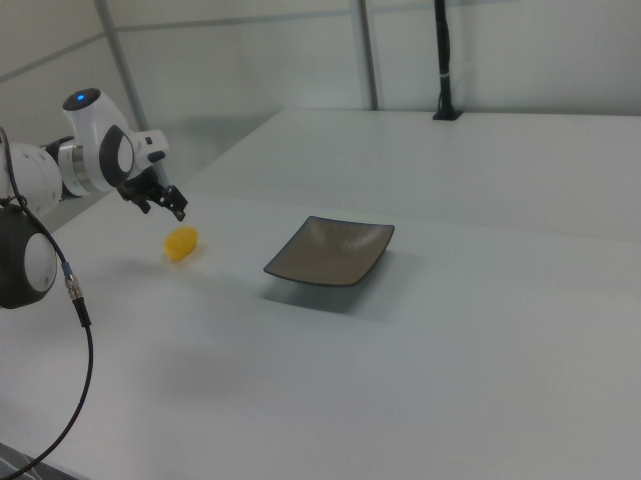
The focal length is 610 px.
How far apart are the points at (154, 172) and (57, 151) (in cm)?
22.3
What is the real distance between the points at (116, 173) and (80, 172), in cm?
5.8
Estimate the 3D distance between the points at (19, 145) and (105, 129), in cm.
25.7
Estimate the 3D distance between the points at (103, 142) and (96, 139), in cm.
1.2
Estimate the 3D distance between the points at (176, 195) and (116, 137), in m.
0.220
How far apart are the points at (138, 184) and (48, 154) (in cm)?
36.1
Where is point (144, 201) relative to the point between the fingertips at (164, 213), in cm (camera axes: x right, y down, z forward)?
-4.4, -2.6, -0.2
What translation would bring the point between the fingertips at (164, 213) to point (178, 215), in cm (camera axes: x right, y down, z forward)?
3.9, 0.6, -3.6
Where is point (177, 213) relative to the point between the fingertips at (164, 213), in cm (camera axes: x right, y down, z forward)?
3.9, 0.2, -4.3
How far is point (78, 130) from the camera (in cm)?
103.9
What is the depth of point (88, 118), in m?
1.040
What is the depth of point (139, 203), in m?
1.325
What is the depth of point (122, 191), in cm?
129.1
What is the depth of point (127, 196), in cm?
131.1
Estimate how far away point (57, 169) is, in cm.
84.6
